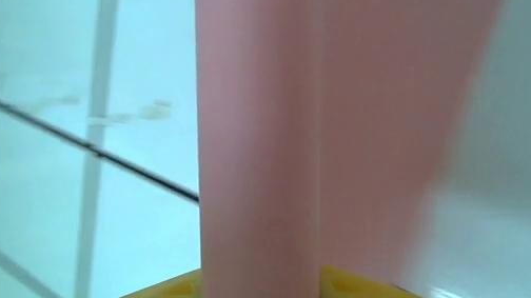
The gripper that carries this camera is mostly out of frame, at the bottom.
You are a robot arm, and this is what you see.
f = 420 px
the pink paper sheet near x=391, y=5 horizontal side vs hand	right
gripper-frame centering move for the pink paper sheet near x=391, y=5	1.5 in to the right, 2.0 in up
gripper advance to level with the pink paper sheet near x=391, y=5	2.4 in
